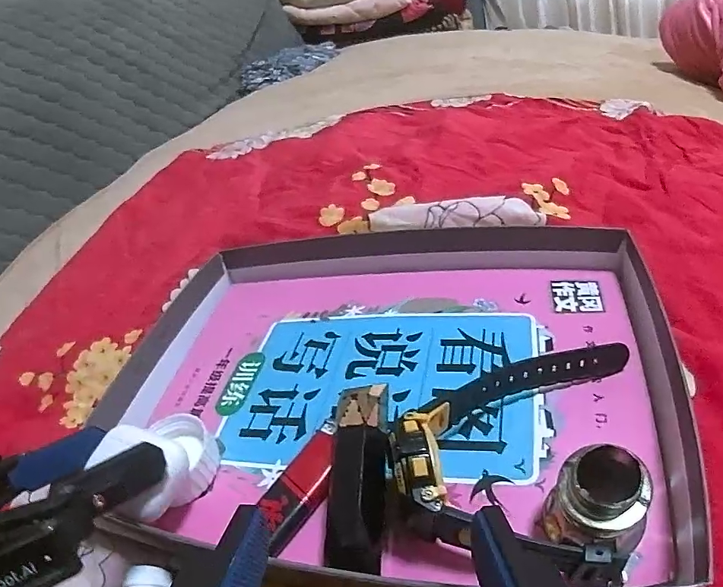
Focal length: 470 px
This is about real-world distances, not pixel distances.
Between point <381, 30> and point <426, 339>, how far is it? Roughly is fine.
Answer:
174 cm.
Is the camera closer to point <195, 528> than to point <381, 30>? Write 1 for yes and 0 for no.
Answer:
1
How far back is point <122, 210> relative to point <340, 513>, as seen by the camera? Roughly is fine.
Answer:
43 cm.
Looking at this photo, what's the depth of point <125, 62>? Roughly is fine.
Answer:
92 cm.
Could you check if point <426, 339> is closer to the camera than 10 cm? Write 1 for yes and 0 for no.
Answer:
0
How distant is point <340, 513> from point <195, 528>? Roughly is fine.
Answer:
8 cm.
